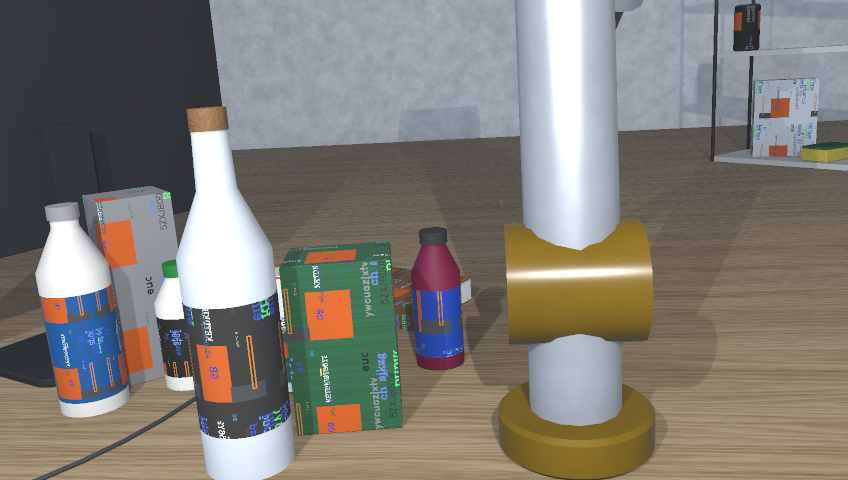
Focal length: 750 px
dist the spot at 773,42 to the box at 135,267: 2861 mm
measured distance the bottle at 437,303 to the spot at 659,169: 1447 mm
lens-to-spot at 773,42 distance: 2960 mm
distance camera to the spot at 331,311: 658 mm
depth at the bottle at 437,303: 791 mm
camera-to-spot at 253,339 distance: 590 mm
